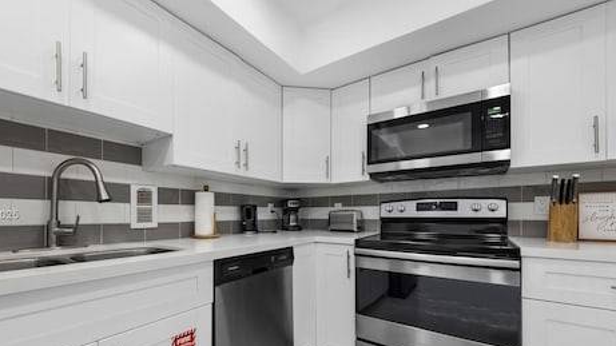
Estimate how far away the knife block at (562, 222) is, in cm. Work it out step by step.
Opposite edges: (562, 203), (562, 243)
Actual size ≈ 21.2 cm
Apparent size = 243 - 203 = 40 px
Focal length ≈ 300 px
Depth = focal length * actual size / apparent size = 300 * 21.2 / 40 = 159.0 cm
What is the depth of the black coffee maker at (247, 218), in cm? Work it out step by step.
Opposite edges: (249, 204), (249, 233)
Actual size ≈ 23.4 cm
Apparent size = 233 - 204 = 29 px
Depth = focal length * actual size / apparent size = 300 * 23.4 / 29 = 242.1 cm
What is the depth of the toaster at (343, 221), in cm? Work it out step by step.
Opposite edges: (328, 220), (363, 220)
Actual size ≈ 29.4 cm
Apparent size = 363 - 328 = 35 px
Depth = focal length * actual size / apparent size = 300 * 29.4 / 35 = 252.0 cm
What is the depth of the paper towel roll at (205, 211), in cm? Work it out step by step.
Opposite edges: (204, 190), (204, 237)
Actual size ≈ 30.9 cm
Apparent size = 237 - 190 = 47 px
Depth = focal length * actual size / apparent size = 300 * 30.9 / 47 = 197.2 cm
